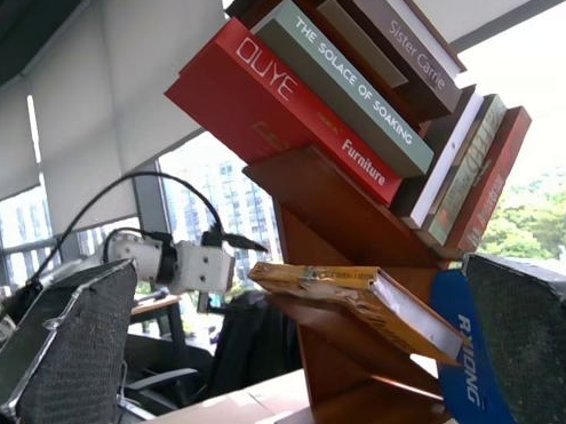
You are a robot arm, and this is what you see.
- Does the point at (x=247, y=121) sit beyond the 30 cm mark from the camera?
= yes
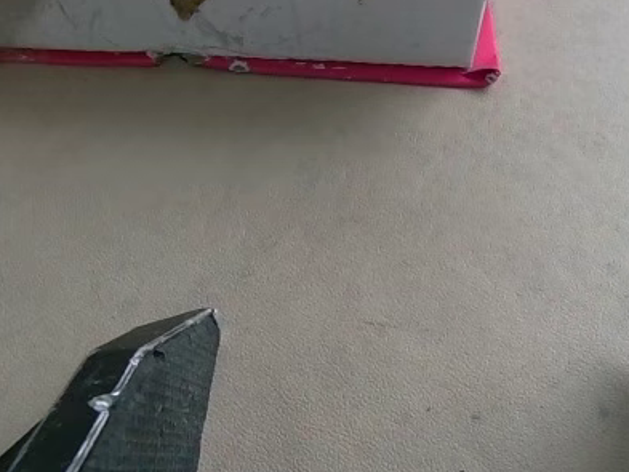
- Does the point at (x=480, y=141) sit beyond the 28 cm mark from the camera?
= no
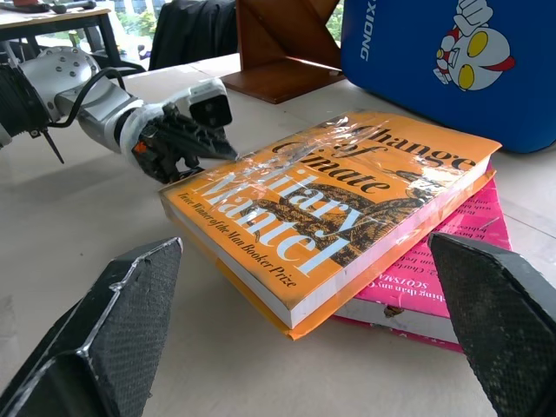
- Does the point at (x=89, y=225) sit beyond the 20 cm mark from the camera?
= yes
